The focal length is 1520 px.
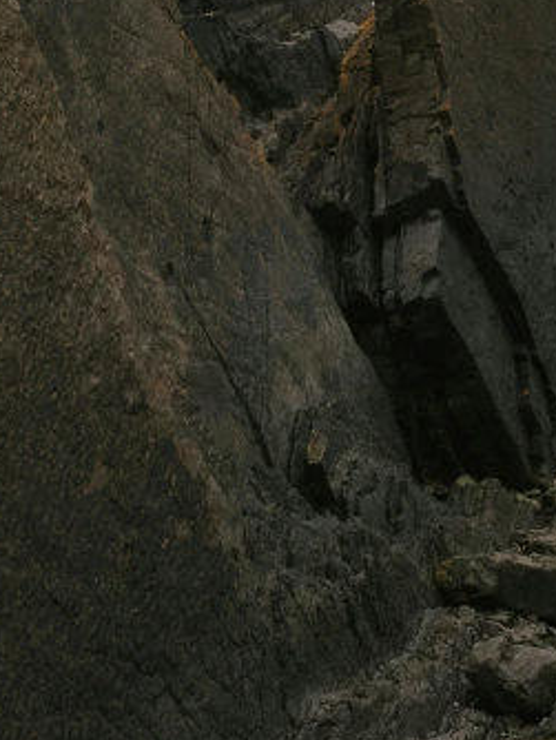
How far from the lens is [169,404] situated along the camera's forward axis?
35.1 feet

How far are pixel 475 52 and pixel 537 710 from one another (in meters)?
7.64

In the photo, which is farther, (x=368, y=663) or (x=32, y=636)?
(x=368, y=663)

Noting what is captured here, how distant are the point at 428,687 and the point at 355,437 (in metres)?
2.83

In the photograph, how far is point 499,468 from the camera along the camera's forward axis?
1593 cm

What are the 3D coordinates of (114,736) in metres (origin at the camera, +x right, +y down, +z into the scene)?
(-1.05, 2.36, 9.93)

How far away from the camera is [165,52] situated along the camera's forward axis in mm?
13435

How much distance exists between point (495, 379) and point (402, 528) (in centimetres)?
274

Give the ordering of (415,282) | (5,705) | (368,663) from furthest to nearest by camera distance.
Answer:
(415,282) → (368,663) → (5,705)

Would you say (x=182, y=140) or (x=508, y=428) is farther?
(x=508, y=428)

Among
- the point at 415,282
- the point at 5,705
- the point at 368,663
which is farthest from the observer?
the point at 415,282

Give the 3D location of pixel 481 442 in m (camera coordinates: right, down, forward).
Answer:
(2.12, 0.75, 15.84)

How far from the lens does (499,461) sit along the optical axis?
15.9 m

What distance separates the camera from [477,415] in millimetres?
15692

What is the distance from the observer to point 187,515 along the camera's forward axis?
1067cm

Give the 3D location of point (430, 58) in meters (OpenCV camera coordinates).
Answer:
(1.61, -3.28, 15.92)

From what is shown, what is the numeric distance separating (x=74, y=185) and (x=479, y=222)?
21.7 ft

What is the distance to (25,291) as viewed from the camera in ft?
32.1

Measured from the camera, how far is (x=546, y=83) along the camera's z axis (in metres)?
17.3

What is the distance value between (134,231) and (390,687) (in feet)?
13.6

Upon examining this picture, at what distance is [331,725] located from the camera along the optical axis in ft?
37.2

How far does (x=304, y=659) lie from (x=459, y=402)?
4.76 metres

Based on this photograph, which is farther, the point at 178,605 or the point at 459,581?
the point at 459,581
